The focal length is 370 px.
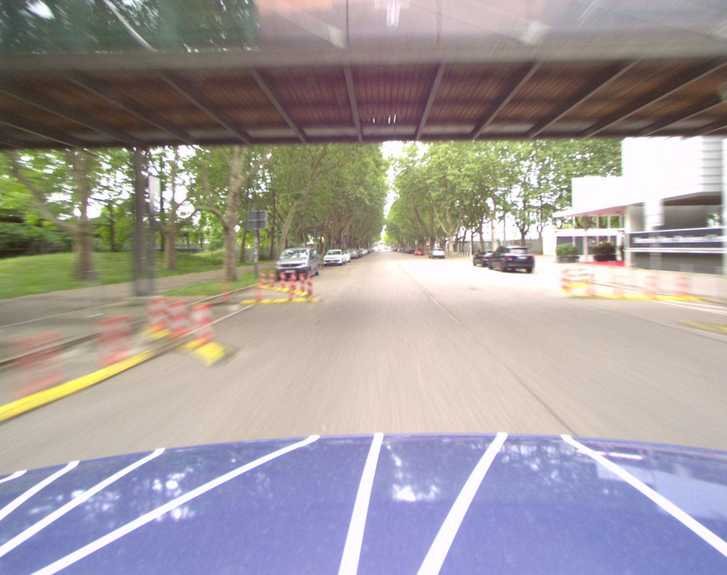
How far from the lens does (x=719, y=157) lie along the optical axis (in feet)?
56.2

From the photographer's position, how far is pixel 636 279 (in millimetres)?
17979

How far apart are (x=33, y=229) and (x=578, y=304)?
38.1 m

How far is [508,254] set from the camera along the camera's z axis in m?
22.9

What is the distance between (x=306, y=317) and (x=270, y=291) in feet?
22.0

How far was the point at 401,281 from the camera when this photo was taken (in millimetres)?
17516

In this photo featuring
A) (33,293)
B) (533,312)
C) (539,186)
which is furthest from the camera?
(539,186)

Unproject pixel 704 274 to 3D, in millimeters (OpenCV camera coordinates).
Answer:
(17648, -684, 18100)

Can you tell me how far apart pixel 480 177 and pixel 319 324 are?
51.5m

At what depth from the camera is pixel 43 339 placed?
26.6 ft

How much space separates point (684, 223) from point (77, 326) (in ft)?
107

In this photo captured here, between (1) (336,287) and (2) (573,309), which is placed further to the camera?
(1) (336,287)

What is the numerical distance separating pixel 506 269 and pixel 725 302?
499 inches

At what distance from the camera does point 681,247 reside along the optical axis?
62.6ft

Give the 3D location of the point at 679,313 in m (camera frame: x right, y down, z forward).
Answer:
(8.23, 0.66, 9.22)

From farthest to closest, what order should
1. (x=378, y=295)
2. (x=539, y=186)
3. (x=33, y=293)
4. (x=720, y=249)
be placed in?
(x=539, y=186), (x=720, y=249), (x=33, y=293), (x=378, y=295)

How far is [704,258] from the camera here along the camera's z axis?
17961mm

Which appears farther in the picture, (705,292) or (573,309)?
(705,292)

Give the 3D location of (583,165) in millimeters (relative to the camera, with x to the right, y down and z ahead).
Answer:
(31272, -17292, 48943)

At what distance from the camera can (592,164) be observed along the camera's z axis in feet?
154

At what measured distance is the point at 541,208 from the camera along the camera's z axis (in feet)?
170

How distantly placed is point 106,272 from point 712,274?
3328 cm
